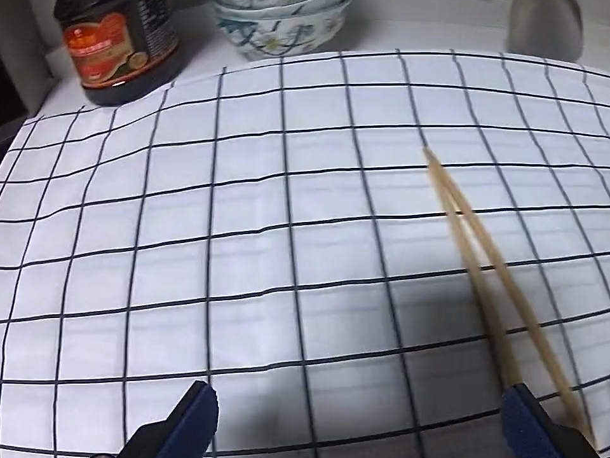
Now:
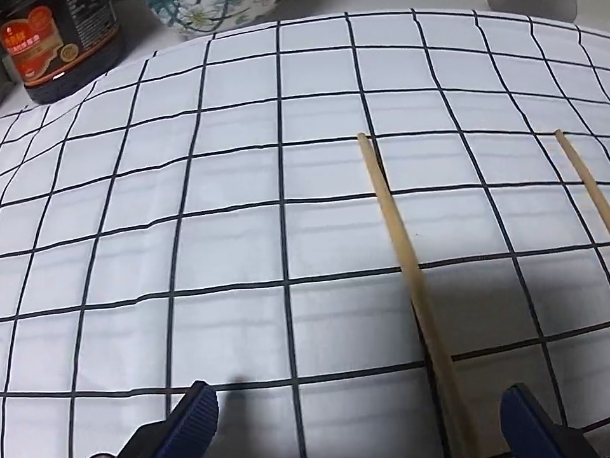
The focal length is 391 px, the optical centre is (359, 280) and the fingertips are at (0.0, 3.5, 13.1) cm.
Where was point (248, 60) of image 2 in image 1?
[320, 88]
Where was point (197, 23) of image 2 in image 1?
[269, 47]
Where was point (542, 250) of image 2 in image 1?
[555, 259]
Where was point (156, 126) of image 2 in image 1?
[244, 142]
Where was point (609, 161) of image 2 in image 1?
[605, 188]
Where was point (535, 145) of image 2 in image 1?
[551, 175]
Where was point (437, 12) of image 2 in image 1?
[472, 54]
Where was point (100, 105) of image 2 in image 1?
[180, 116]
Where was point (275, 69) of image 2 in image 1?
[345, 100]
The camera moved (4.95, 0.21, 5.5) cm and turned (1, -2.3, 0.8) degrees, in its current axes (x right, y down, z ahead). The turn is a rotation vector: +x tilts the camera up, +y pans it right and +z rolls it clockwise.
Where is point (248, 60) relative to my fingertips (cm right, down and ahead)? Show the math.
Same point in image 1: (320, 88)
Lens distortion: too large to triangulate
Depth ≈ 20.9 cm
Right of the camera ≈ -6.9 cm
Down from the camera ≈ -13.7 cm
From the fingertips = (right, down, depth) - fingertips = (-6.9, -13.7, 20.9) - (0.0, 3.5, 13.1) = (-6.9, -17.2, 7.8) cm
Would the fingertips close on that exact spot? no
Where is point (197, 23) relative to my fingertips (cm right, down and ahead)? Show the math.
Same point in image 1: (269, 47)
Lens distortion: too large to triangulate
Depth ≈ 21.0 cm
Right of the camera ≈ -11.2 cm
Down from the camera ≈ -17.7 cm
From the fingertips = (right, down, depth) - fingertips = (-11.2, -17.7, 21.0) - (0.0, 3.5, 13.1) = (-11.2, -21.2, 7.9) cm
Would the fingertips close on that exact spot? no
